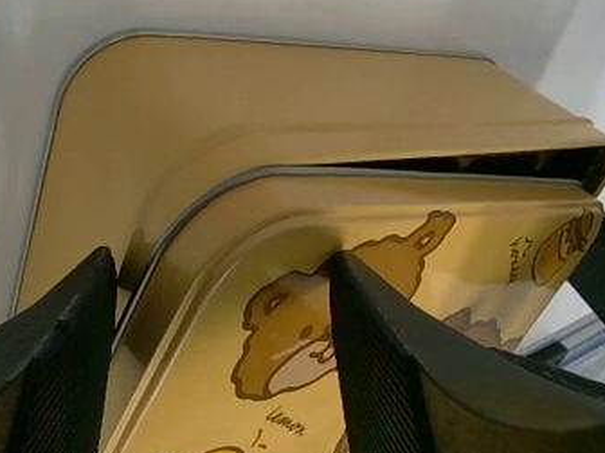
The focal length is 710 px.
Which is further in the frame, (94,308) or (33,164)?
(33,164)

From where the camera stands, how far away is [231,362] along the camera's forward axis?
0.147 metres

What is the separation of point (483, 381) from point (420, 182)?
3.27 inches

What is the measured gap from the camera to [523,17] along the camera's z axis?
265 millimetres

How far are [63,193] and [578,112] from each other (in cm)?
26.5

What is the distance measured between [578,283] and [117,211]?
20.7 centimetres

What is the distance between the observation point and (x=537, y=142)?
193mm

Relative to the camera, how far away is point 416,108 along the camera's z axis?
0.184 meters

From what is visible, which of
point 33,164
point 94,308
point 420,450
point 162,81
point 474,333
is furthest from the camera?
point 474,333

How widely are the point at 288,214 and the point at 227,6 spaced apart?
2.99 inches

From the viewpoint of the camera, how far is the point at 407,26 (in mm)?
228

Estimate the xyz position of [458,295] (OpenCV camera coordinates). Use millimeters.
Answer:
(42, 18, 197)

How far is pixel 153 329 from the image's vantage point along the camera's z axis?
132 millimetres

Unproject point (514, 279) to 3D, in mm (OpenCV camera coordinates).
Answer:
(62, 15, 215)

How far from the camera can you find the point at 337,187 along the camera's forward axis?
5.59 inches

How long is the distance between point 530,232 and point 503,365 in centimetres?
11.4

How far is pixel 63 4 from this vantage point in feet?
0.493

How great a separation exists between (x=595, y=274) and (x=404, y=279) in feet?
0.466

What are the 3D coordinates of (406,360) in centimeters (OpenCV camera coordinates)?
(1.3, 1.7, 9.1)

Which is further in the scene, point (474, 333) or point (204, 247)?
point (474, 333)

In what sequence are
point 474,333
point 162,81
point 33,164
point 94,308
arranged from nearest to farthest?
point 94,308 < point 162,81 < point 33,164 < point 474,333

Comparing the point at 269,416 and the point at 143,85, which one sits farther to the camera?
the point at 269,416

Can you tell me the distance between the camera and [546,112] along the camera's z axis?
223 mm
